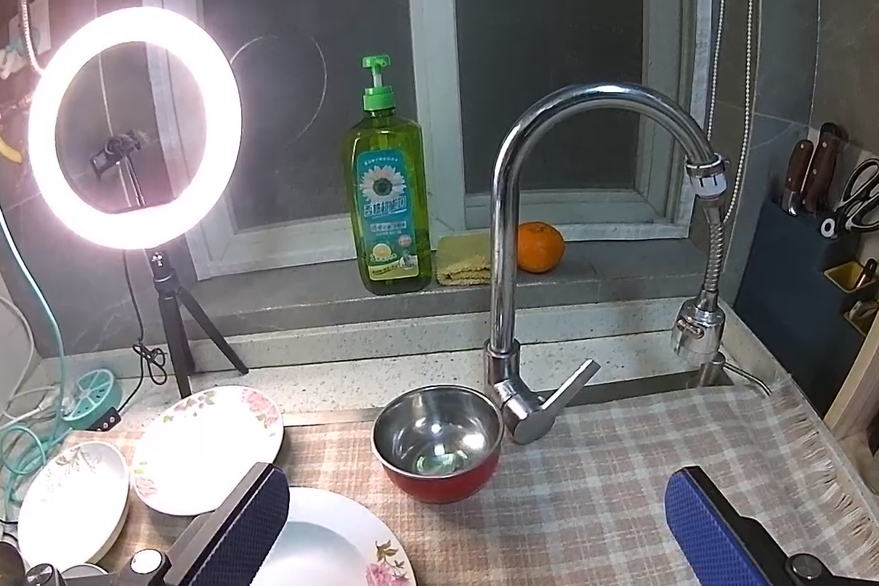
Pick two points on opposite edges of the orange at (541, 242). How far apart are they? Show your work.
Real size ~ 6.5 cm
Edges: (541, 222), (541, 272)
Size in the image = 272 - 222 = 50 px
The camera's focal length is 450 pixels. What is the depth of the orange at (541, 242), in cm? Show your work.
Distance from the camera = focal length * real size / size in the image = 450 * 6.5 / 50 = 58.5 cm
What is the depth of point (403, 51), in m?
0.51
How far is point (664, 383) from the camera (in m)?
0.52
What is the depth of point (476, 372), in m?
0.56
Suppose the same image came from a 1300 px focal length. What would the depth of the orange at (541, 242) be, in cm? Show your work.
Distance from the camera = focal length * real size / size in the image = 1300 * 6.5 / 50 = 169.0 cm
